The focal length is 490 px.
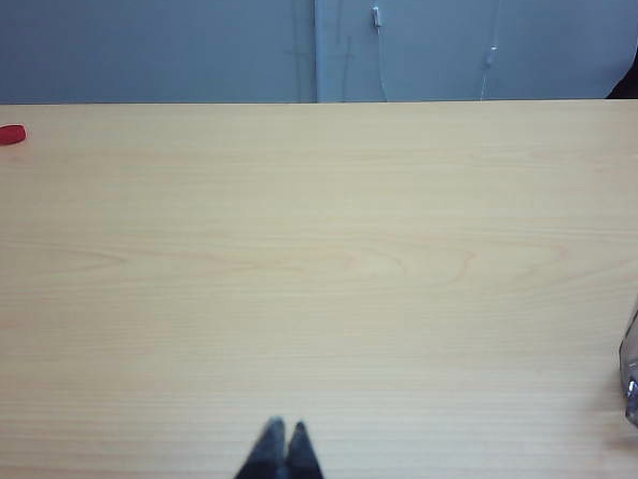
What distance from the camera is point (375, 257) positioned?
0.37 meters

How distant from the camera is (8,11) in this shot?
1.66m

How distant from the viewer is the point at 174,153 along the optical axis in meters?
0.55

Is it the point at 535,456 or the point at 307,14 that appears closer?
the point at 535,456

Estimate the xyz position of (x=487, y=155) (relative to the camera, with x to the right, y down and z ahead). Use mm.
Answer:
(182, -90, 524)

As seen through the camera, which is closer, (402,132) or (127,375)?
(127,375)

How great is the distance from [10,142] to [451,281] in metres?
0.53

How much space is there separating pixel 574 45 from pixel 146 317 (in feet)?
6.04

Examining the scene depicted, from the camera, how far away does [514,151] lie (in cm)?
53.3

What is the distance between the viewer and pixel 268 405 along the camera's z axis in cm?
26.4

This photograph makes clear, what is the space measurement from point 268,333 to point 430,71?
164.7 centimetres

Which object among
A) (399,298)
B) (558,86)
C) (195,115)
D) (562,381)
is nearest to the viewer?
(562,381)

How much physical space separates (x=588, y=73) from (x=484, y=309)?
176.7cm

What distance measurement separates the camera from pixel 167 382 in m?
0.28

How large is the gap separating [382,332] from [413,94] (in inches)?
64.39

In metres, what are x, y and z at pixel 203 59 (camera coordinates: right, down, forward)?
(-0.406, -0.631, 1.748)

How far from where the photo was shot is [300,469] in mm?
82

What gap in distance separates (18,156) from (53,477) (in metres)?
0.43

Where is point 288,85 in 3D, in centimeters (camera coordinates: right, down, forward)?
(-11.1, -55.9, 179.4)

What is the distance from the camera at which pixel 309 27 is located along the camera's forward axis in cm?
168.8

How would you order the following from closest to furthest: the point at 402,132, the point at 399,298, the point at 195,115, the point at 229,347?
the point at 229,347, the point at 399,298, the point at 402,132, the point at 195,115

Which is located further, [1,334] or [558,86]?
[558,86]

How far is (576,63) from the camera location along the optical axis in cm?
171.6
